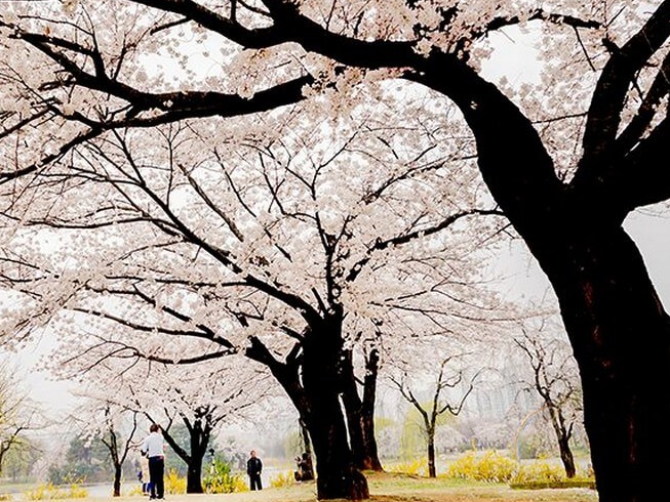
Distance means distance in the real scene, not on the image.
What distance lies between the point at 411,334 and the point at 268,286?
687cm

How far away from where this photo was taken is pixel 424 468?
860 inches

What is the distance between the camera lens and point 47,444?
33909 mm

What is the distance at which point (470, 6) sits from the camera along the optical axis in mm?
4202

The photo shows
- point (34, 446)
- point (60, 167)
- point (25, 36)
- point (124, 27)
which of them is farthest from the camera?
point (34, 446)

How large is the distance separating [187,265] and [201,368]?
11979 mm

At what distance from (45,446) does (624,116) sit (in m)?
36.1

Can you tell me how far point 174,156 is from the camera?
7873 mm

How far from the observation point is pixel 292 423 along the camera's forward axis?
101 feet

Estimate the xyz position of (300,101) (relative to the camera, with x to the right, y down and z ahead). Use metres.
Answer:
(-0.27, -1.14, 4.28)

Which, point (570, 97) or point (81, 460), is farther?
point (81, 460)

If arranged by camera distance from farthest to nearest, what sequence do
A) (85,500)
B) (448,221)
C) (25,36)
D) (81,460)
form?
(81,460) → (85,500) → (448,221) → (25,36)

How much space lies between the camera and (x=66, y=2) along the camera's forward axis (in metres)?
3.48

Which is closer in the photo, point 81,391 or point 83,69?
point 83,69

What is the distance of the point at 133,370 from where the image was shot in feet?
60.8

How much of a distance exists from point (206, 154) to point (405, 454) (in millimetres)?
25958

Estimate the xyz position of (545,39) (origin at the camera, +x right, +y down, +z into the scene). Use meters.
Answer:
(2.20, -2.21, 5.93)

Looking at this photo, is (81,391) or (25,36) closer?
(25,36)

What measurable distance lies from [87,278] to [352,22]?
5.34 metres

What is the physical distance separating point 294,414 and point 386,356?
15804 mm

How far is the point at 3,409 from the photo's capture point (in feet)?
64.8

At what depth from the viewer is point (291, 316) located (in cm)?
983

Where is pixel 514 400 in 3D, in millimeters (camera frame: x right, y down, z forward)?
(6534, 5437, 20794)
